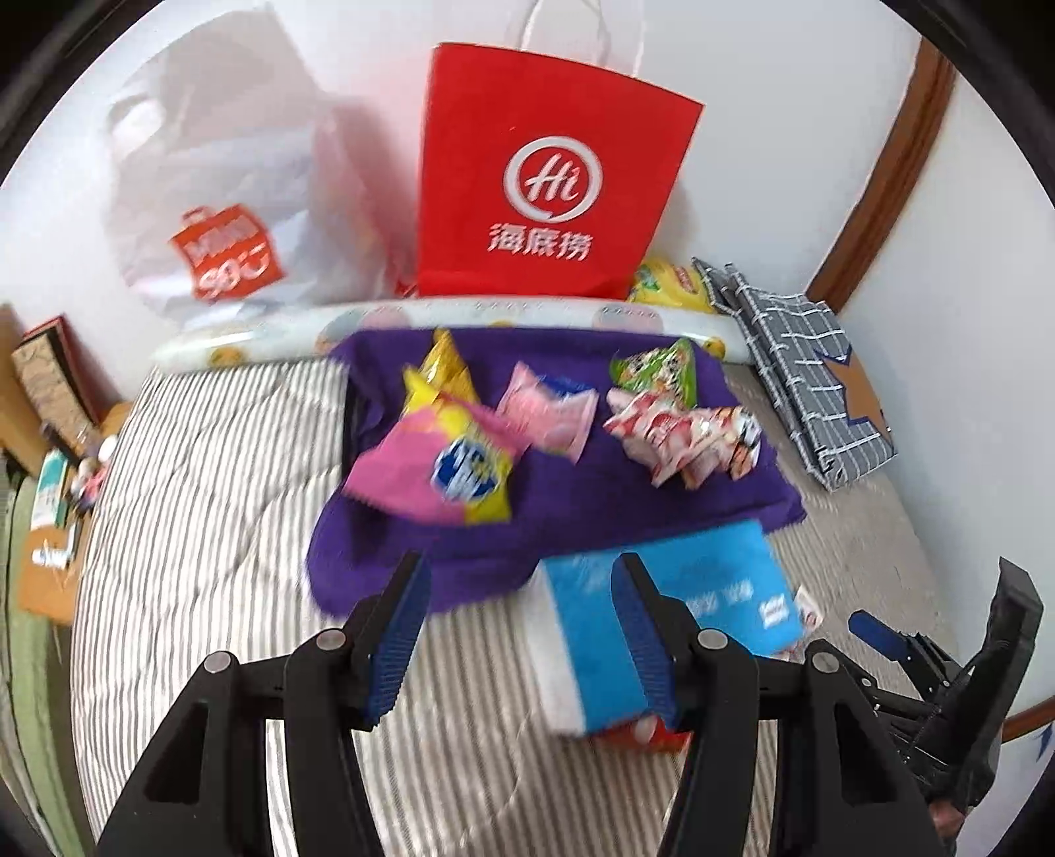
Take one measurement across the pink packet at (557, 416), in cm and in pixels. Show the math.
Real size ≈ 6.7 cm
Edges: (503, 395), (591, 429)
Apparent size = √((591 - 503)² + (429 - 395)²) = 94 px
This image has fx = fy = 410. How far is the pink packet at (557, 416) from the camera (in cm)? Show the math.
Distance from the camera = focal length × real size / apparent size = 410 × 6.7 / 94 = 29.2 cm
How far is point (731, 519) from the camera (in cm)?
26.3
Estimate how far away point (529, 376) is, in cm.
28.0
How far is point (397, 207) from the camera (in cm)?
36.6
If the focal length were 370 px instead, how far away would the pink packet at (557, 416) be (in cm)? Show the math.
Distance from the camera = focal length × real size / apparent size = 370 × 6.7 / 94 = 26.4 cm
